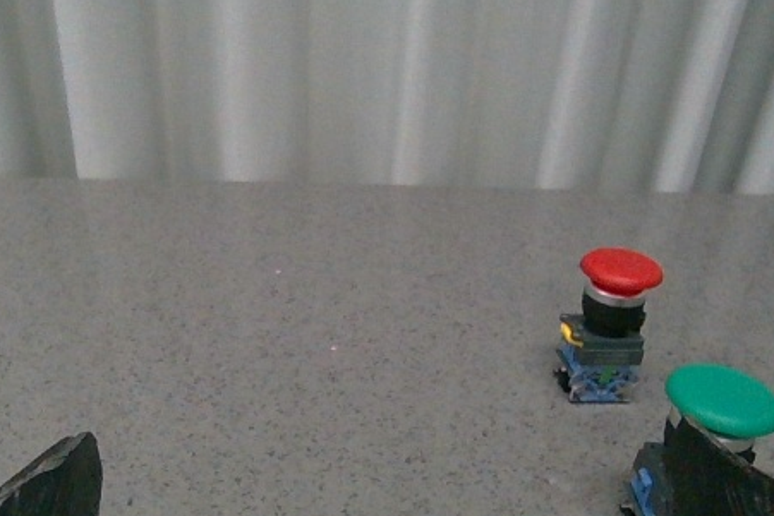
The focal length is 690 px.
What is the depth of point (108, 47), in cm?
61.9
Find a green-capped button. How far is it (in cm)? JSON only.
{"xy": [721, 400], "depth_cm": 24.3}
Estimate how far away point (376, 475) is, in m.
0.32
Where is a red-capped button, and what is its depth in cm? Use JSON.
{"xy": [618, 271], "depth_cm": 33.0}
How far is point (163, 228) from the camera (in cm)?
56.2
